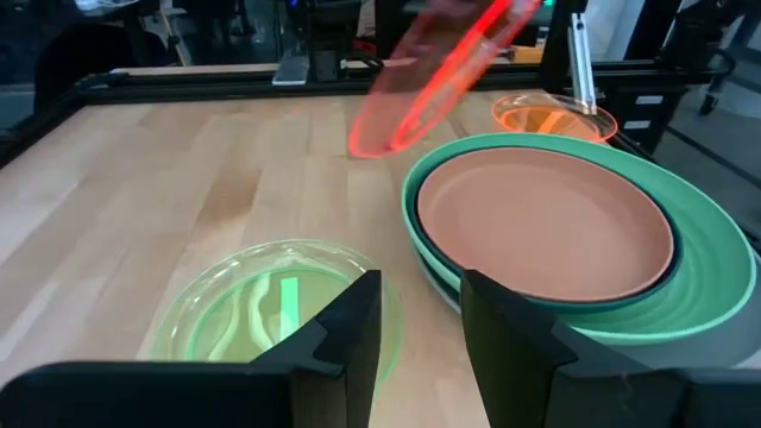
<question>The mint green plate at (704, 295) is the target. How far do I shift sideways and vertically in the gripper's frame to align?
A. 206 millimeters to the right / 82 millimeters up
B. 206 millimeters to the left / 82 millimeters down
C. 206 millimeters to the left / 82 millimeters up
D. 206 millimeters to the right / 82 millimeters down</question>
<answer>D</answer>
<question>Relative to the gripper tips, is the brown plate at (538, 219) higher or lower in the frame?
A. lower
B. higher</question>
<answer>B</answer>
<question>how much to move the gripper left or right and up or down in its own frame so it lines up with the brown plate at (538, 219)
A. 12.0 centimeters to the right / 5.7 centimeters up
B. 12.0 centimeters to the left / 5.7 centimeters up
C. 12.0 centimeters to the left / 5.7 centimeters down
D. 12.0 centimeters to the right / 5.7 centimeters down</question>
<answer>D</answer>
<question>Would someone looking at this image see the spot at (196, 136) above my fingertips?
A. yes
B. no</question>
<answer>A</answer>
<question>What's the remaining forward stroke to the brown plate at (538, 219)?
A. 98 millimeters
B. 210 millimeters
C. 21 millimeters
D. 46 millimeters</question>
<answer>B</answer>
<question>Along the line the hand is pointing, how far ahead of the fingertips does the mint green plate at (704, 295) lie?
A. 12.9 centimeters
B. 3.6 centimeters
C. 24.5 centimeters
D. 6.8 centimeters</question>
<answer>A</answer>
